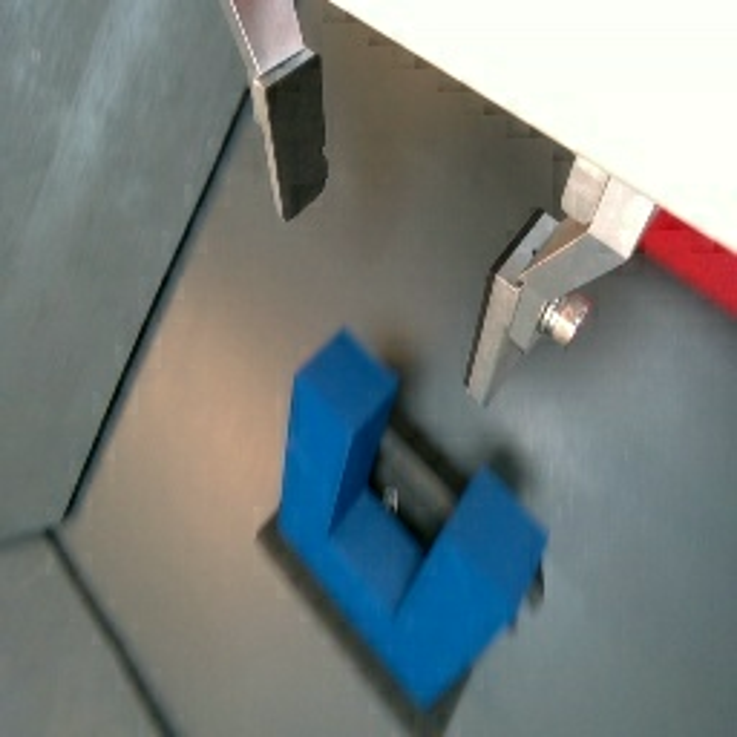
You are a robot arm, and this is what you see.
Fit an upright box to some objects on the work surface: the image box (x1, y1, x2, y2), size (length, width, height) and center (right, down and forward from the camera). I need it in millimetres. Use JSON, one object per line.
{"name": "blue U-shaped block", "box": [276, 331, 547, 708], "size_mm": [98, 94, 94], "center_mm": [11, 55, 207]}

